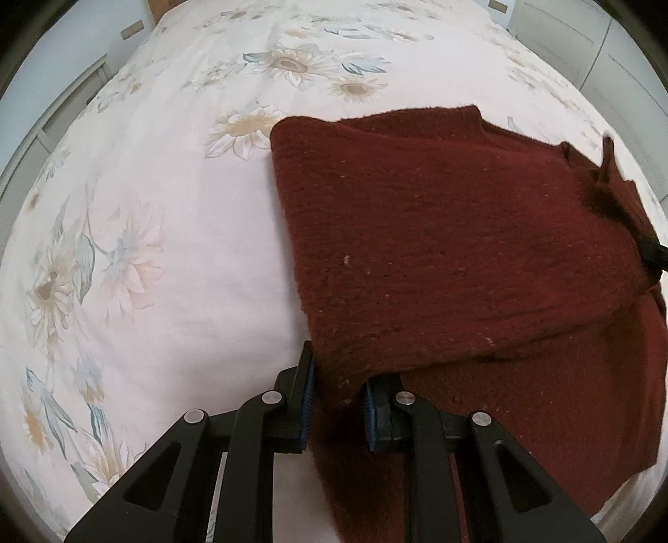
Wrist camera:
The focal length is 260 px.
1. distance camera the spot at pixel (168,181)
approx. 162 mm
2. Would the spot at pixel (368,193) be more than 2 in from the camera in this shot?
yes
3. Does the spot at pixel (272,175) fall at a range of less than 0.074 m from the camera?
no
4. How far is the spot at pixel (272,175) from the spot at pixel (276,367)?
approx. 118 mm
